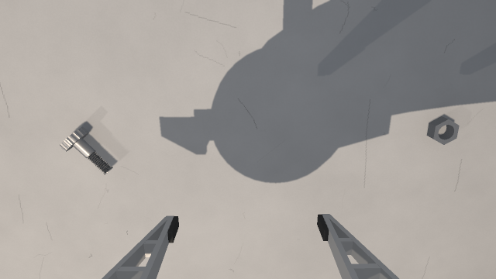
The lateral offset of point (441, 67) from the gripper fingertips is 5.1 in to the right.
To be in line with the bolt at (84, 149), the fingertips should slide 4.3 in to the left.
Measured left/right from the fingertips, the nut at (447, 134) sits 5.5 in to the right.
